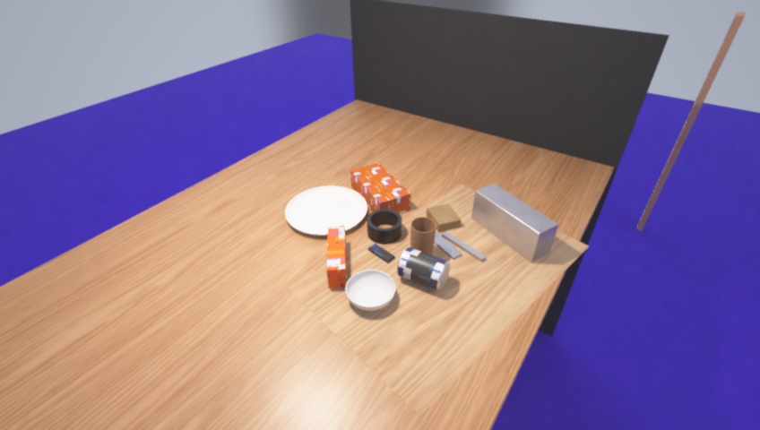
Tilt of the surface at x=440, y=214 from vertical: 90°
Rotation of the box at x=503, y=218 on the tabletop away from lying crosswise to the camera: 58°
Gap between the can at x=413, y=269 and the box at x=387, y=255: 4.1 centimetres
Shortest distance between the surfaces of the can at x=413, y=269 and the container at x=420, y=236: 1.7 centimetres
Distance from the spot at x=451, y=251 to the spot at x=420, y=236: 12.1 centimetres
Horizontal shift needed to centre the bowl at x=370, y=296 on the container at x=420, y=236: 19.8 centimetres
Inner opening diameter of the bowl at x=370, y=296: 11.1 centimetres
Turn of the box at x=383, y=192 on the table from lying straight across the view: 63°
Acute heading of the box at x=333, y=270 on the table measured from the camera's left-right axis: 85°
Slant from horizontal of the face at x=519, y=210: 0°
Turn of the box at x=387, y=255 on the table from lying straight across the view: 45°
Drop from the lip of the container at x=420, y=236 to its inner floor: 9.2 centimetres
